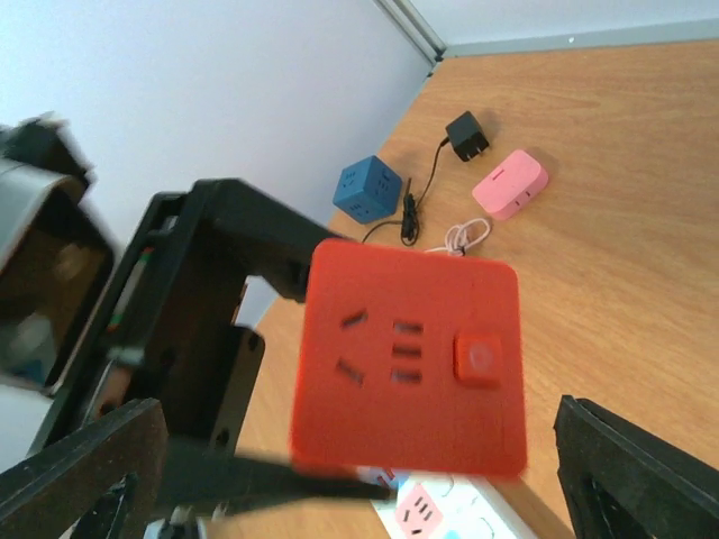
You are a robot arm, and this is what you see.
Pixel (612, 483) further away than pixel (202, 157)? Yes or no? No.
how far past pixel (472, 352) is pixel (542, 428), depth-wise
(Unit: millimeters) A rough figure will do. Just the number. 197
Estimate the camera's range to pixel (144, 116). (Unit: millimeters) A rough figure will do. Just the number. 596
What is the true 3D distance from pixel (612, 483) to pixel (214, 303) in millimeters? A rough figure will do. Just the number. 134
